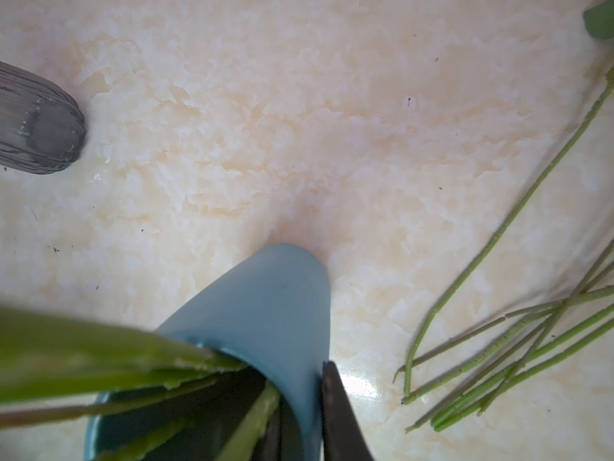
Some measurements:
sensor-to-surface at (427, 164) distance (meters)	0.276
the surface at (94, 139) camera depth (meters)	0.313
measured depth of the surface at (562, 412) (meters)	0.263
the surface at (114, 198) camera range (meters)	0.310
the surface at (466, 74) z-depth (meters)	0.273
real distance the surface at (525, 239) to the surface at (427, 164) (meters)	0.118
the surface at (210, 97) distance to camera (meters)	0.299
the surface at (525, 239) z-depth (meters)	0.267
